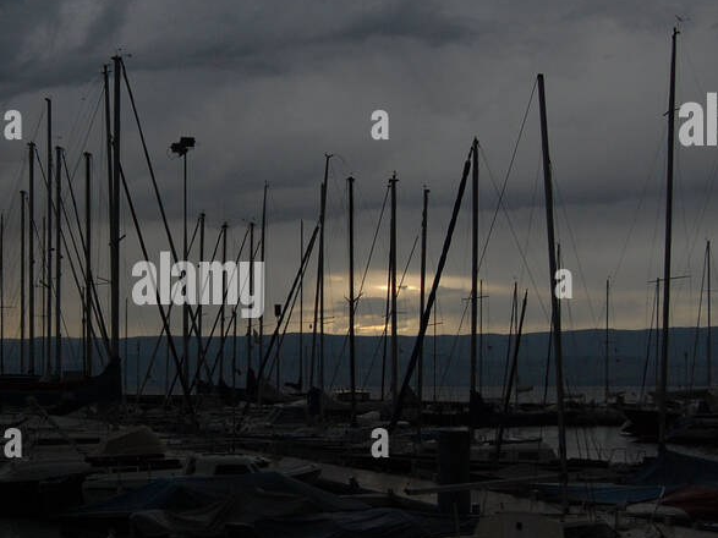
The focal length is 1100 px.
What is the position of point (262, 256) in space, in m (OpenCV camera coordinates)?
(-6.57, -0.88, 74.37)

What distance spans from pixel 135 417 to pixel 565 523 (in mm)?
50044

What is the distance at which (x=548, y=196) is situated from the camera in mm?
29241

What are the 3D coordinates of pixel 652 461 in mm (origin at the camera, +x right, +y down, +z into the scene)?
(8217, 5497, 32316)

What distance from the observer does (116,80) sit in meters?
45.5

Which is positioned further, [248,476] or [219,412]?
[219,412]

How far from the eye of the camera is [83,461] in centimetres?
3898

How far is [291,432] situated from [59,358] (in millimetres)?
12964

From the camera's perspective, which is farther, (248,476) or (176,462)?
(176,462)

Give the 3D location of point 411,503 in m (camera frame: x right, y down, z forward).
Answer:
(1.47, 6.66, 31.35)

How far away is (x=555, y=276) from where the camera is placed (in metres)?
28.1

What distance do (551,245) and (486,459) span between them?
2108cm

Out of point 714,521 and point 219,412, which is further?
point 219,412

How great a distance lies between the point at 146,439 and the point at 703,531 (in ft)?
65.8

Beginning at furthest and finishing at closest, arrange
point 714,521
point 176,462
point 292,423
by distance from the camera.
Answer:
point 292,423 > point 176,462 > point 714,521

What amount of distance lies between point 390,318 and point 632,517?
101ft

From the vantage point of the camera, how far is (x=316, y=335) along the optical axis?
69.4 metres

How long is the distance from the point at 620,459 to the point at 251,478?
37.1 m

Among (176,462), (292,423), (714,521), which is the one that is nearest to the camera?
(714,521)

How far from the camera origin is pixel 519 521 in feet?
66.5

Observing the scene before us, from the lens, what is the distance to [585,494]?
94.8ft

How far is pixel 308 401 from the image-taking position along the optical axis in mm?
67753

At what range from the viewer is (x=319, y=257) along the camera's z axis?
211 feet
